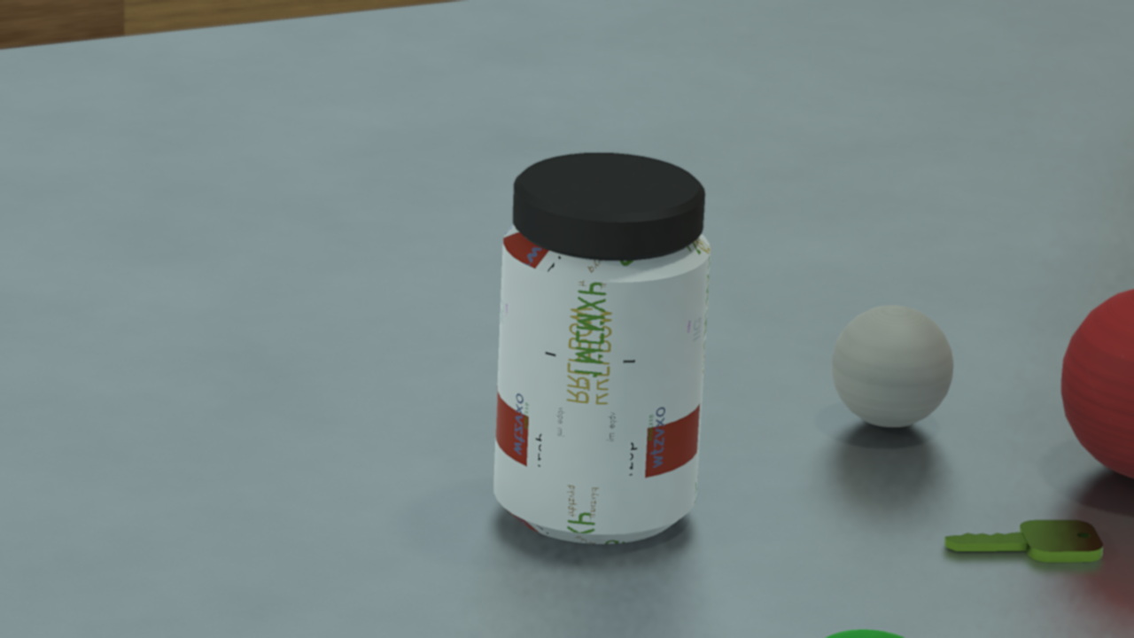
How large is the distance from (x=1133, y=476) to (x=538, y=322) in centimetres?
20.7

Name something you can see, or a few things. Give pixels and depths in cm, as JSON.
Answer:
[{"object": "key", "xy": [1038, 540], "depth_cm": 124.8}, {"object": "jar", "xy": [601, 347], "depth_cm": 121.1}]

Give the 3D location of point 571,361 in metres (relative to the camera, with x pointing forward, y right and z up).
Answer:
(1.214, 0.001, -0.013)

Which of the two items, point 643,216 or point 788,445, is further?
point 788,445

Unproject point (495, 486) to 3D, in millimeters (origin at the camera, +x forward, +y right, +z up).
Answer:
(1256, -22, -51)

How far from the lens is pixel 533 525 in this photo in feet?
4.076

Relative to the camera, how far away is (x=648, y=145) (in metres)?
1.583

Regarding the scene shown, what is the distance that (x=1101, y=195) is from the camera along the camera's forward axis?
1.552 m

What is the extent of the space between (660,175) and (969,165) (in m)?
0.368

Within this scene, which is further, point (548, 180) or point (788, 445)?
point (788, 445)

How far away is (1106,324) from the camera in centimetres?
128.3

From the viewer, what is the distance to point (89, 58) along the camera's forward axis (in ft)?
5.425

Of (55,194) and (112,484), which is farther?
(55,194)

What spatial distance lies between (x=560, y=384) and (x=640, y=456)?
34mm

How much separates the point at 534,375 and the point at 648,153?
14.31 inches

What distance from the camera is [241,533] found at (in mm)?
1238

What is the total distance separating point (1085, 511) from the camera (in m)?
1.279

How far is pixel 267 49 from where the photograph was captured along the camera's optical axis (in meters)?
1.675
